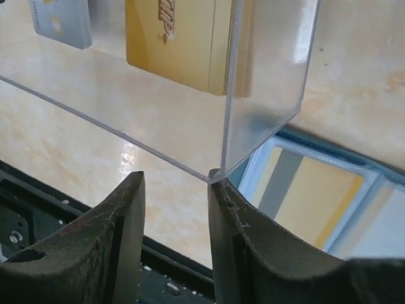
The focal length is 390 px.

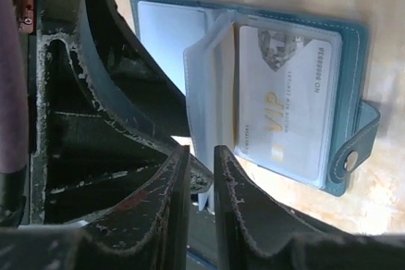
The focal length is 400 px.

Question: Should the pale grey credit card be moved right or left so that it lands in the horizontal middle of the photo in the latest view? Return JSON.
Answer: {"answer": "left"}

